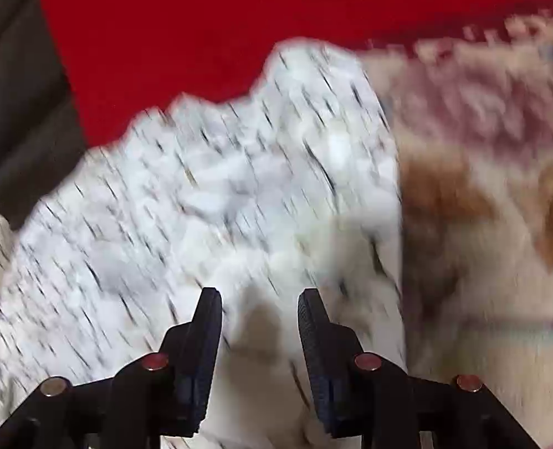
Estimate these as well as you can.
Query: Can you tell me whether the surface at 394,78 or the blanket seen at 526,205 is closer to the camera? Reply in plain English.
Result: That would be the blanket seen at 526,205.
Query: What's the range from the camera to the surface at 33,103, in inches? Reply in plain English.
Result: I'd say 17.5 inches.
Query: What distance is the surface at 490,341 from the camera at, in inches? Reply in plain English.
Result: I'd estimate 4.3 inches.
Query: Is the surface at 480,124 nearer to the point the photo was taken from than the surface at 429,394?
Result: no
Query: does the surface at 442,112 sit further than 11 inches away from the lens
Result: no
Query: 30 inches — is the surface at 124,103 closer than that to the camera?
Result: yes
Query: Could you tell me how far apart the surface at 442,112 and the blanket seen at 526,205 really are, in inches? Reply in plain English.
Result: Straight line: 3.2 inches.
